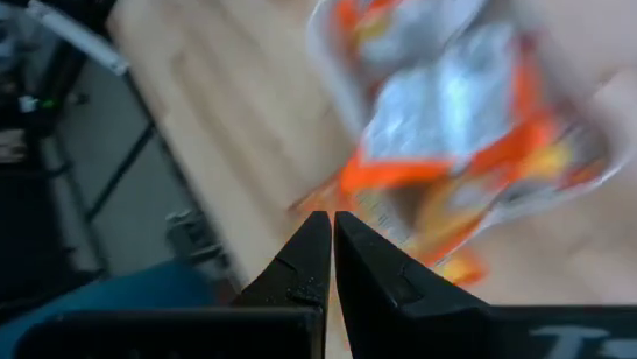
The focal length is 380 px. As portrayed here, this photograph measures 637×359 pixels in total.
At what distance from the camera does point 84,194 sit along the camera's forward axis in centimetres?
232.8

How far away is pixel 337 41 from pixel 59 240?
275.9 cm

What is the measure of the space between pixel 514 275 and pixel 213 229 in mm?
319

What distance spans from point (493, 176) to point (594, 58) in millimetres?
142

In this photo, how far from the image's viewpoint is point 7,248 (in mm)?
2141

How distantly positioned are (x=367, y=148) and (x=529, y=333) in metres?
0.212

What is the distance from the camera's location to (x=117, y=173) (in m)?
2.111

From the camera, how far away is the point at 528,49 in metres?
0.284

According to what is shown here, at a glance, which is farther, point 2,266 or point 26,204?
point 26,204

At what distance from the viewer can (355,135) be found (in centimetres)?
26.7

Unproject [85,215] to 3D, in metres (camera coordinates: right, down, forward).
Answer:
(-1.471, 0.224, 2.315)

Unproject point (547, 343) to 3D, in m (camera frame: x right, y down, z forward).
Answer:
(0.021, 0.015, 0.036)

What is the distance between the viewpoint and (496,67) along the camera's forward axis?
0.234m

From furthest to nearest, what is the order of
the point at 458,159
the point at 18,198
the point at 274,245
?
the point at 18,198, the point at 274,245, the point at 458,159

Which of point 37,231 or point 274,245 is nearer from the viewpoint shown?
point 274,245

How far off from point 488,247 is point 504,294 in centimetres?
3.6

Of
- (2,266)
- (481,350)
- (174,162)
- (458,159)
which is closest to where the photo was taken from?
(481,350)

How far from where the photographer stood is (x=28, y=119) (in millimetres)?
678

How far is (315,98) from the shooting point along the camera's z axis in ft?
1.257

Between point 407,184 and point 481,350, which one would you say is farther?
point 407,184

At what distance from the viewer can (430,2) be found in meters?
0.243

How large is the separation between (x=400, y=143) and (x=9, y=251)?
8.890 ft

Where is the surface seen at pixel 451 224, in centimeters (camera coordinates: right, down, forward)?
(7.1, 2.4, 20.6)
